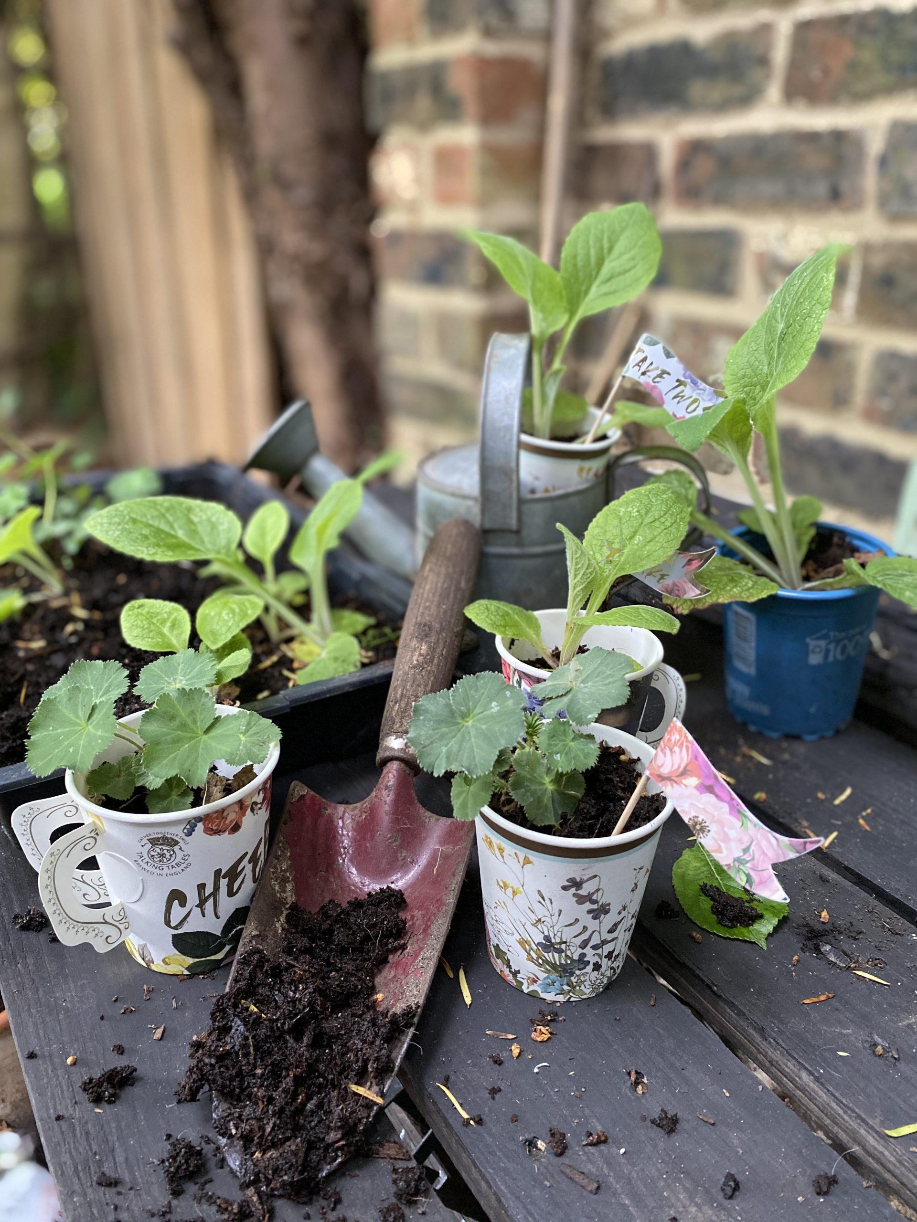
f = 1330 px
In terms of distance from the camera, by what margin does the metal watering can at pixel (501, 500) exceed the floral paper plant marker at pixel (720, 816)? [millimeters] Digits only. 157
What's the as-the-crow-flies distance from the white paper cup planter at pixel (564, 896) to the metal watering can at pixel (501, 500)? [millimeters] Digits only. 213
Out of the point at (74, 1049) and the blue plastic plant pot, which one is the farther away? blue plastic plant pot
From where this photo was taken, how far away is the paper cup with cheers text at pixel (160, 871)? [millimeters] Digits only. 507
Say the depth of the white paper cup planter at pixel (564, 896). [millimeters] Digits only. 488
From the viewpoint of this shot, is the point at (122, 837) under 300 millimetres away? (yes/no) no
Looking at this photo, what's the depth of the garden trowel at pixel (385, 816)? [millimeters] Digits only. 555
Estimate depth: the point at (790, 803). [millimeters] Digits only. 607
